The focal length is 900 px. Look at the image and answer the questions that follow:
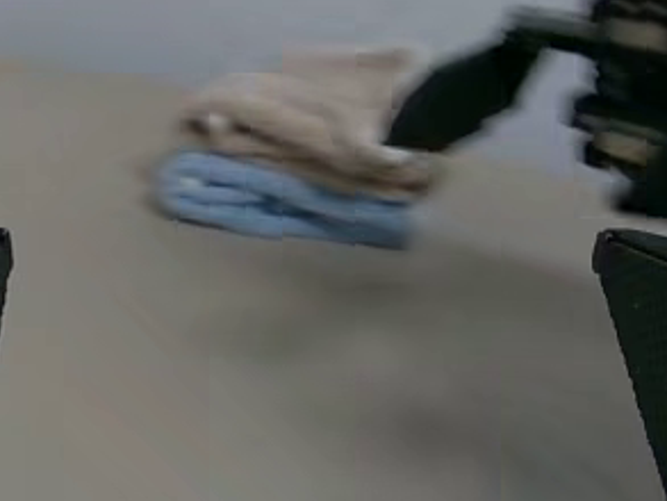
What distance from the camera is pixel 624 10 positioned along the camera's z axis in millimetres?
293

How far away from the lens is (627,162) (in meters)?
0.295

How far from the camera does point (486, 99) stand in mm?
301

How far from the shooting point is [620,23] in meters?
0.294

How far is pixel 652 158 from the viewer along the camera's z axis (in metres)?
0.276

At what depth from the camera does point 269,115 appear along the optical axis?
47.0 centimetres

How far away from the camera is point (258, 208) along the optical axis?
49.1 cm

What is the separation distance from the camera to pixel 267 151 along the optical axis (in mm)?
477
